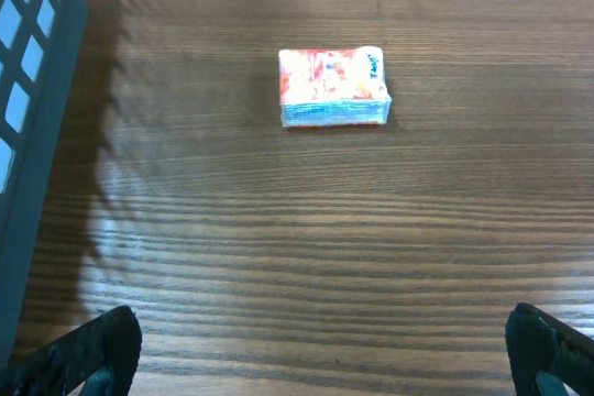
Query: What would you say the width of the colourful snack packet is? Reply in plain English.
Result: A grasp on the colourful snack packet requires a jaw opening of about 4.9 cm.
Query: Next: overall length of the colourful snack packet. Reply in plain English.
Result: The length of the colourful snack packet is about 6.9 cm.
